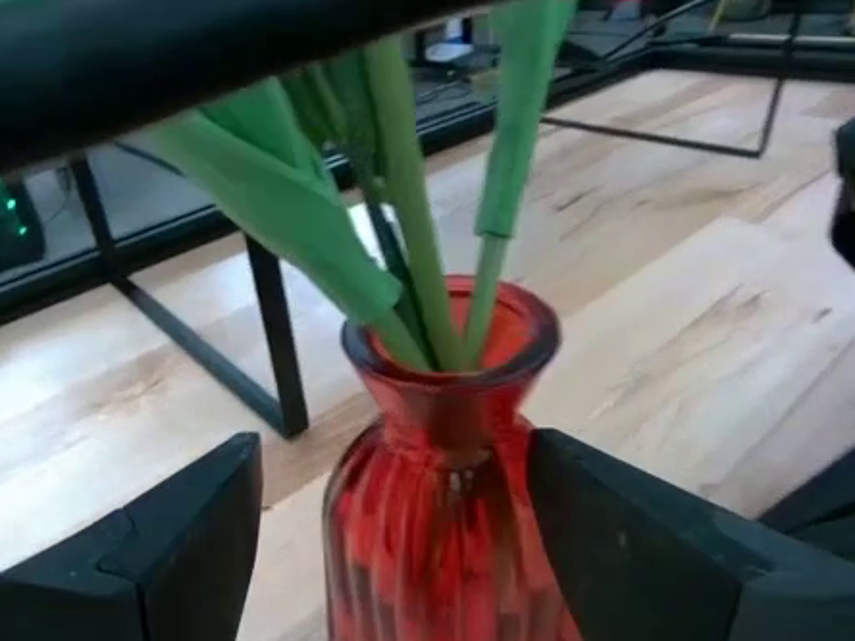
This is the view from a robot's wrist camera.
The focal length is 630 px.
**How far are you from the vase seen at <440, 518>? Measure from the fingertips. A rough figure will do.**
2 cm.

